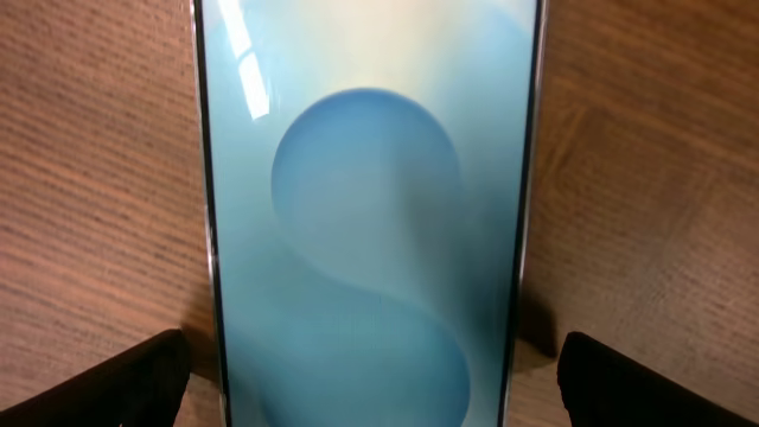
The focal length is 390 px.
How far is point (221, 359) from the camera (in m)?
0.099
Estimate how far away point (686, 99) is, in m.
0.088
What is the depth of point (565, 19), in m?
0.084
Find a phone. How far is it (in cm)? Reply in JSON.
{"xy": [368, 95], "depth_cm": 8.2}
